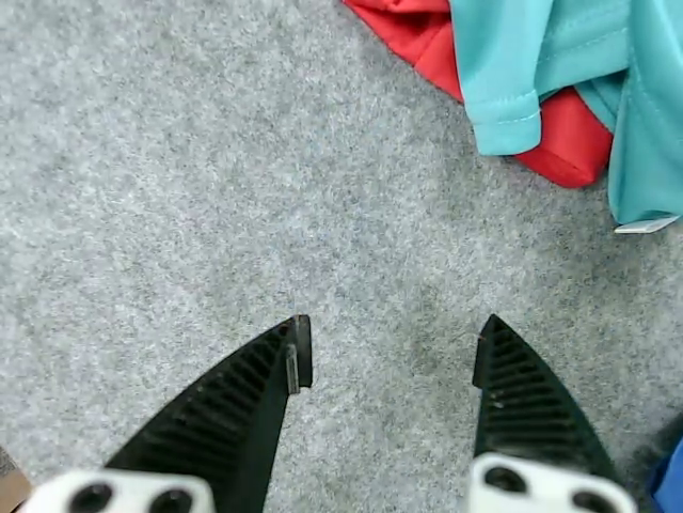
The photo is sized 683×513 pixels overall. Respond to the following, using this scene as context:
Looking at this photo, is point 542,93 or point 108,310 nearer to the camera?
point 542,93

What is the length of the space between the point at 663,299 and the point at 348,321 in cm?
12.3

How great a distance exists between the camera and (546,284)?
7.49 inches

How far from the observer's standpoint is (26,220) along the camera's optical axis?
18.8cm

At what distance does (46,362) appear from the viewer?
19.8cm

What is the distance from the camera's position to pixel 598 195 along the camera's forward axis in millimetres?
185

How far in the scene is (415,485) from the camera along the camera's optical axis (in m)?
0.20

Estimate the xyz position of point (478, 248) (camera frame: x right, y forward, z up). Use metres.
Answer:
(0.058, 0.188, 0.001)

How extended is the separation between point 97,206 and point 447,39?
14.1cm

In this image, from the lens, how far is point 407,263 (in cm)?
18.9

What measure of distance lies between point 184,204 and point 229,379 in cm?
9.9

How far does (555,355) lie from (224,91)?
0.16 metres

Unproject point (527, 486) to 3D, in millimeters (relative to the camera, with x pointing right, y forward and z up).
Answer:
(31, 76, -37)

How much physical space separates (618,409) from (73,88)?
24.6 centimetres

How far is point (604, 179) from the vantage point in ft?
0.60

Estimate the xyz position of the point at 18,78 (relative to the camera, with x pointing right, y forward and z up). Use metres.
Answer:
(-0.114, 0.179, 0.063)

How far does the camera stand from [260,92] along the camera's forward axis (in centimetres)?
17.9

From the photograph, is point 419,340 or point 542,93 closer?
point 542,93

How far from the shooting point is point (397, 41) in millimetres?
171

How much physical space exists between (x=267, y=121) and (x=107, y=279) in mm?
88
